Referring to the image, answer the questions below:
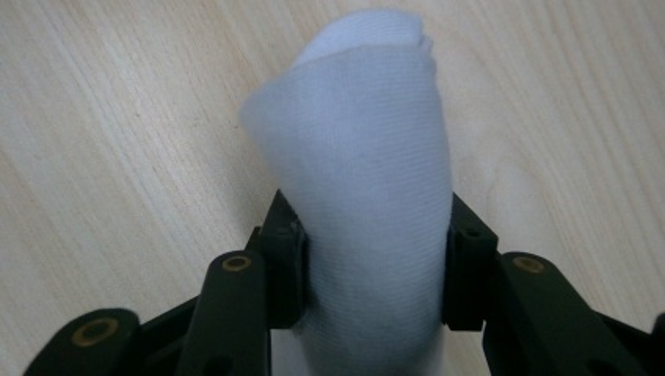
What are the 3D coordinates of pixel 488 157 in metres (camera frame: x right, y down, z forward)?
(0.059, -0.012, 0.127)

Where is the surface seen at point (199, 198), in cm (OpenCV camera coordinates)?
(-4.4, 0.3, 11.4)

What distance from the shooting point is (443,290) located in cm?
8.3

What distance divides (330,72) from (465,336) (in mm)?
112

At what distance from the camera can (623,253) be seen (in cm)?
13.8

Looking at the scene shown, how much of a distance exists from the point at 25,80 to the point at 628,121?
21.5 centimetres

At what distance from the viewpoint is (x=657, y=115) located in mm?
136

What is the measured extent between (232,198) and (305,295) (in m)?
0.046

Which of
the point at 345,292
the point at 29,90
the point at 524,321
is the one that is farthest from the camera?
the point at 29,90

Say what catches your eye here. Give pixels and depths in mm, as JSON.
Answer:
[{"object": "rolled white cloth", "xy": [369, 157], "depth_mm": 74}]

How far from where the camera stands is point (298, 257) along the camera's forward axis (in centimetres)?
8.0

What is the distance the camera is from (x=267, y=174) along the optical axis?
116 millimetres

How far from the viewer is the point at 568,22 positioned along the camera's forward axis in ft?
0.422

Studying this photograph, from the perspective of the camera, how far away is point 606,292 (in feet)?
0.452

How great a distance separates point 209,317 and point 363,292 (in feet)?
0.114

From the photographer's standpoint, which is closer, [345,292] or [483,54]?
[345,292]

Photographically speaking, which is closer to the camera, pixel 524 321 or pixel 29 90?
pixel 524 321

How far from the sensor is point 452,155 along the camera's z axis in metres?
0.125
